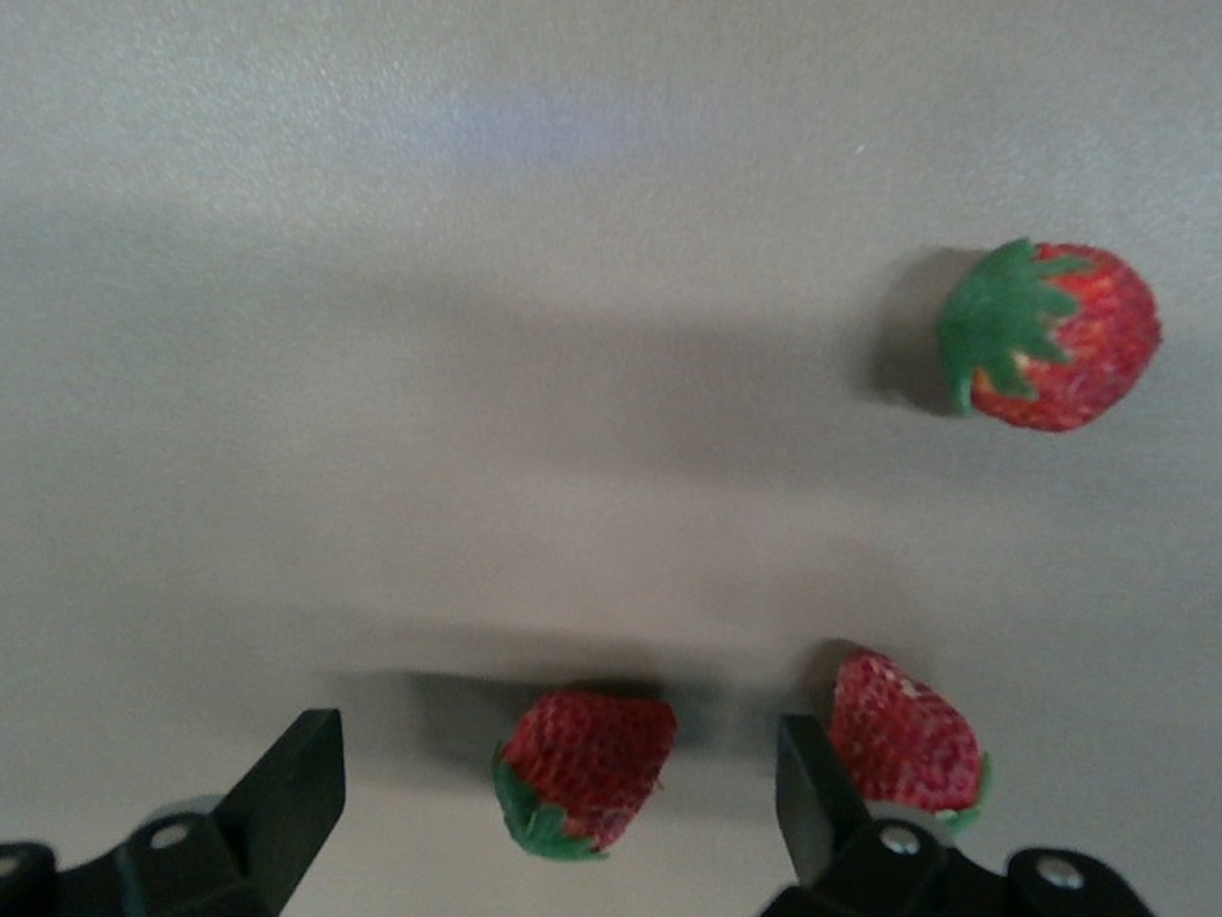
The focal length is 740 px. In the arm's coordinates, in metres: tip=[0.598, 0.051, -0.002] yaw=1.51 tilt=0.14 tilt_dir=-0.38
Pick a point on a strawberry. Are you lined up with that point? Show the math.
Strawberry: pixel (1051, 333)
Going straight down, the gripper lands at: (567, 730)
Gap right in the image ≈ 0.080 m
Gap up in the image ≈ 0.089 m
Image right, in the arm's axes = (cos(yaw), sin(yaw)) = (cos(1.51), sin(1.51)) = (0.061, 0.998)
Image up, in the arm's axes = (-sin(yaw), cos(yaw)) = (-0.998, 0.061)
Move = gap right × image right + gap up × image up = 0.080 × (0.061, 0.998) + 0.089 × (-0.998, 0.061) = (-0.084, 0.085) m
Target = tip + move = (0.598, 0.051) + (-0.084, 0.085) = (0.514, 0.136) m
Distance to move = √((-0.084)² + 0.085²) = 0.120 m
Lined up (within 0.02 m)? 0.120 ≥ 0.02, so no
